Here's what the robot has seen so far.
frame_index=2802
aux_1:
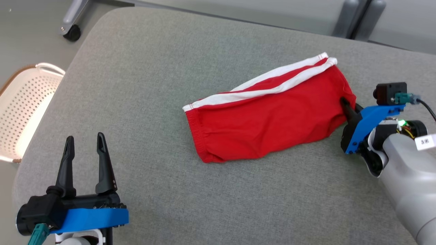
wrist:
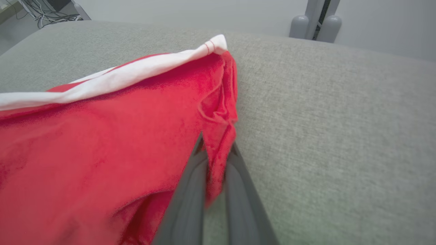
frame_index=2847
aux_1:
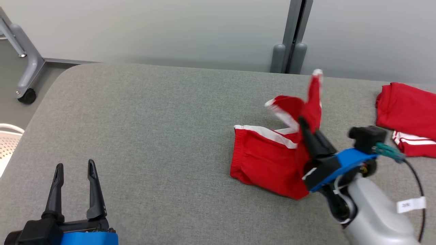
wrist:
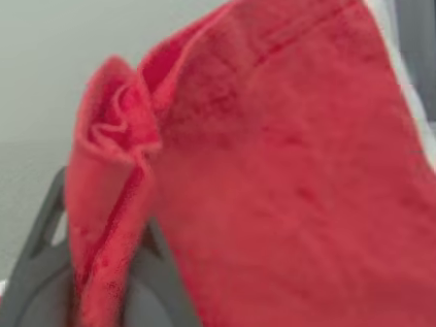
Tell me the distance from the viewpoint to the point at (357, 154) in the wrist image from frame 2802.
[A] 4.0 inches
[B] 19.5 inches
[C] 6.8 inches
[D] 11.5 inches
[A]

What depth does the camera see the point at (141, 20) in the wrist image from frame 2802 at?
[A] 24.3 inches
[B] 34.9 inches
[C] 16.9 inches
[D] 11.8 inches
[A]

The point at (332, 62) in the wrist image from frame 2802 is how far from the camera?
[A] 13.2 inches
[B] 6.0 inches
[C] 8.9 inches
[B]

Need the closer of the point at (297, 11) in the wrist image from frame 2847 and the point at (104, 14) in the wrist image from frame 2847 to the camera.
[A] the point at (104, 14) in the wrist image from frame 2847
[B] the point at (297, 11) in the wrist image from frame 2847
[B]

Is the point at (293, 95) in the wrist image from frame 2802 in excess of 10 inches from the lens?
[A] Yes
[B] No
[B]

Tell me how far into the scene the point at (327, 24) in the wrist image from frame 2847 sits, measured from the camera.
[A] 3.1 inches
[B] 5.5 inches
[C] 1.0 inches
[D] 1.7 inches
[B]

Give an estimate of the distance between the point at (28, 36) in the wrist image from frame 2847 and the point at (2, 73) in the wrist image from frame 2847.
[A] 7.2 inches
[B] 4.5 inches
[B]

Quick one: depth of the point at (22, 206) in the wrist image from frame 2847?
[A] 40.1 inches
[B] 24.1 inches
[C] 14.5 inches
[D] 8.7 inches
[C]

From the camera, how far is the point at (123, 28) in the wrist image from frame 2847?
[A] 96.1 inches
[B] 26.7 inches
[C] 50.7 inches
[B]

